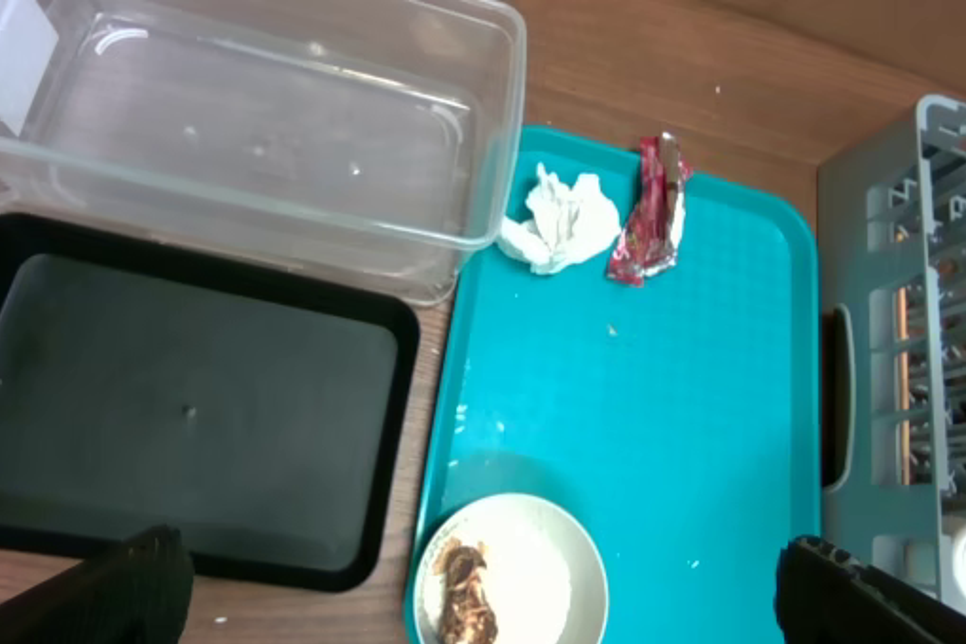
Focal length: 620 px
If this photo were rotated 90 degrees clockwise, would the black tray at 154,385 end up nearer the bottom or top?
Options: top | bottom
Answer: top
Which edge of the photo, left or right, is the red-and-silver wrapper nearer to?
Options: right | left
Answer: right
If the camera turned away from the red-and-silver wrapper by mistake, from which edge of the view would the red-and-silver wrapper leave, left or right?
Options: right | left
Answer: right
